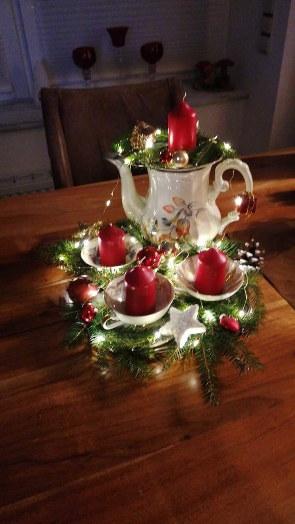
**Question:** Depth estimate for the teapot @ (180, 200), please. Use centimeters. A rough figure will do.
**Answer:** 88 centimeters.

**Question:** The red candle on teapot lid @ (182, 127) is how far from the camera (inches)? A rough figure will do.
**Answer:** 33 inches.

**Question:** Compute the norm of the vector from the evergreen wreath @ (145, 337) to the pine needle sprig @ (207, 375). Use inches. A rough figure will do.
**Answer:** 4 inches.

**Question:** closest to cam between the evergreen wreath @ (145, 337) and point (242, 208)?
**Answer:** The evergreen wreath @ (145, 337).

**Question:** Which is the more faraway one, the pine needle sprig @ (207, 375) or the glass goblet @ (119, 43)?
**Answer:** The glass goblet.

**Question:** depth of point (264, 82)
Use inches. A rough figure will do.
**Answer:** 80 inches.

